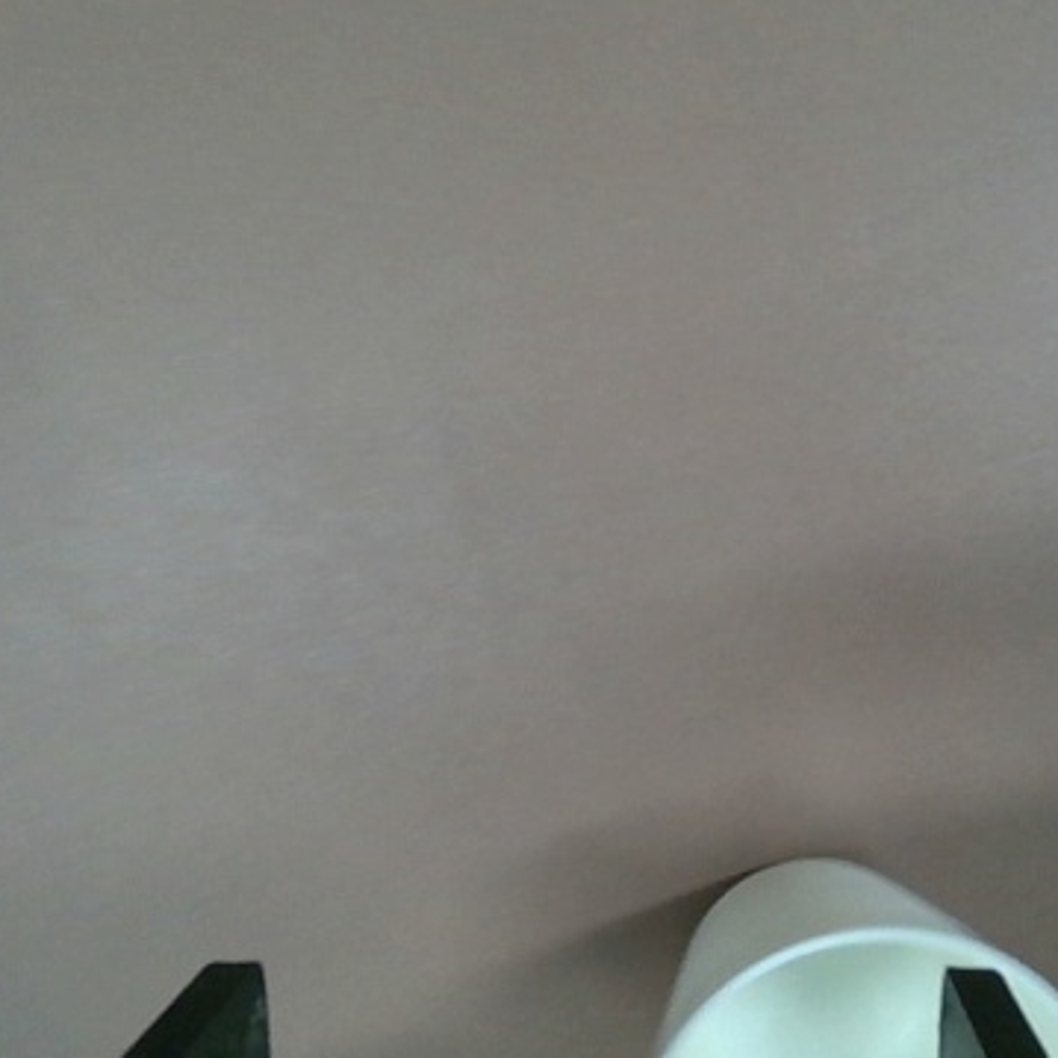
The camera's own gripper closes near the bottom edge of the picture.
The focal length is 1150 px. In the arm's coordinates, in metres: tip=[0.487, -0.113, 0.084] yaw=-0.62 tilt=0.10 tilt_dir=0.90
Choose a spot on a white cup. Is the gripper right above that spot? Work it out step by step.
White cup: at (814, 1035)
Going straight down, the gripper lands at: (629, 880)
Error right in the picture ≈ 0.041 m
Error up in the picture ≈ -0.036 m
Picture right, in the arm's axes = (cos(yaw), sin(yaw)) = (cos(-0.62), sin(-0.62)) = (0.814, -0.581)
Picture up, in the arm's axes = (-sin(yaw), cos(yaw)) = (0.581, 0.814)
Move = error right * picture right + error up * picture up = 0.041 * (0.814, -0.581) + (-0.036) * (0.581, 0.814) = (0.012, -0.053) m
New position = tip + move = (0.487, -0.113) + (0.012, -0.053) = (0.499, -0.166) m
Length of the move = sqrt(0.012^2 + (-0.053)^2) = 0.054 m
Lined up (within 0.02 m)? 0.054 >= 0.02, so no
